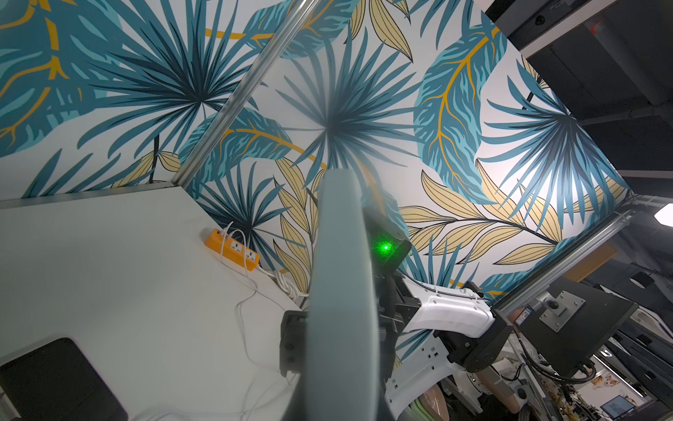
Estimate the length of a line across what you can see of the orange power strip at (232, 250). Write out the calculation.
True size ≈ 15.9 cm
Opposite edges: (209, 236), (258, 265)
Size in the image = √((258 − 209)² + (265 − 236)²) = 57 px
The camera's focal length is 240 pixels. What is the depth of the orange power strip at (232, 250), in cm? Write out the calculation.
Distance from the camera = focal length × true size ÷ size in the image = 240 × 15.9 ÷ 57 = 66.9 cm
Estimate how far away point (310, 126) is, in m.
0.730
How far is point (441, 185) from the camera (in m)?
0.712
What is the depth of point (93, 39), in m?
0.360
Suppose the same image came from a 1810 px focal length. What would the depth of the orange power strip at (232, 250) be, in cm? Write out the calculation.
Distance from the camera = focal length × true size ÷ size in the image = 1810 × 15.9 ÷ 57 = 504.9 cm
